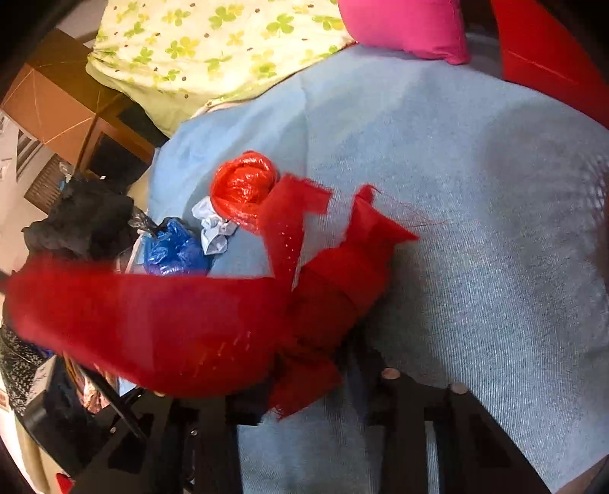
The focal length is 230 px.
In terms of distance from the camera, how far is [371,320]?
0.12 metres

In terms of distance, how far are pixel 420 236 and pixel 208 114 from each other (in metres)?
0.65

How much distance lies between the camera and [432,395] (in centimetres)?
6.5

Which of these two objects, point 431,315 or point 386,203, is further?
point 386,203

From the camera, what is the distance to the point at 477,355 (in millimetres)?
85

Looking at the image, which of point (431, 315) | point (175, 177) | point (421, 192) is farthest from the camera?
point (175, 177)

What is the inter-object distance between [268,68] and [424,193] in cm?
72.3

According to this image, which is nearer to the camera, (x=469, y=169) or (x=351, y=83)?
(x=469, y=169)

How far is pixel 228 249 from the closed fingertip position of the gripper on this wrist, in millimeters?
136

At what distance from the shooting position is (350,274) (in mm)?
96

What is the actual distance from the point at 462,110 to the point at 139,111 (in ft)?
4.09

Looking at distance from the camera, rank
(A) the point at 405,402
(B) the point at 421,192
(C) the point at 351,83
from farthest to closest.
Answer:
(C) the point at 351,83 > (B) the point at 421,192 > (A) the point at 405,402

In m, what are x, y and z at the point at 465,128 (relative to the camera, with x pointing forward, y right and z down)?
(0.134, 0.130, -0.115)

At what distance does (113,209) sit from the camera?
557 millimetres

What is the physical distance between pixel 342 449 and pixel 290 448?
35 millimetres

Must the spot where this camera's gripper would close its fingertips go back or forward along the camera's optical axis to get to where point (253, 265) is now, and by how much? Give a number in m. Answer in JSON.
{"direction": "forward", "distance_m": 0.066}

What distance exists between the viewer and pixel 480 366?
0.08 meters

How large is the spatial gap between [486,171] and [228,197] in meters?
0.20

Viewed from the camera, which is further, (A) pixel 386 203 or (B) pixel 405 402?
(A) pixel 386 203

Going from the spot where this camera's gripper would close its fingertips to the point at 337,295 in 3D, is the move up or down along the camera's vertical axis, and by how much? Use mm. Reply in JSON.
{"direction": "up", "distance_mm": 25}

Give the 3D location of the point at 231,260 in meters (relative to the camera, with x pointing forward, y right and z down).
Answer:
(0.216, -0.074, -0.006)

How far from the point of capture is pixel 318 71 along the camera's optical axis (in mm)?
365

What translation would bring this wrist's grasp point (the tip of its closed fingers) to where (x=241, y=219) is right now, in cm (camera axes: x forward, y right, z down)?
(4.8, -5.4, -7.3)

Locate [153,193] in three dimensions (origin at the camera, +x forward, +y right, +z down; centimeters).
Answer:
(54.8, -45.6, -21.5)

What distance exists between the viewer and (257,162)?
0.611 ft

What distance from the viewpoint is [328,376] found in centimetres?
9.9

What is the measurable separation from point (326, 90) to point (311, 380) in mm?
368
